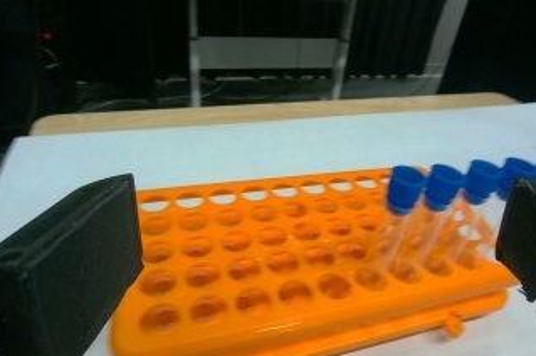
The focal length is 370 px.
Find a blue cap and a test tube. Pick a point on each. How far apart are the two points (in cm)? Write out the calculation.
Blue cap: at (409, 180), depth ≈ 17.0 cm
Test tube: at (446, 178), depth ≈ 17.2 cm
Gap in the image plane ≈ 1.8 cm
Depth gap = 17.2 - 17.0 = 0.2 cm
Straight-line distance = sqrt(gap in the image plane^2 + depth gap^2) = sqrt(1.8^2 + 0.2^2) = 1.8 cm
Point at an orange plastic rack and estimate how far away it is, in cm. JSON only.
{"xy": [246, 304], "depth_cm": 18.9}
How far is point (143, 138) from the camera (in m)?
0.401
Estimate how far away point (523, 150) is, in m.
0.475
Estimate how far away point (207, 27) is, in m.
1.833
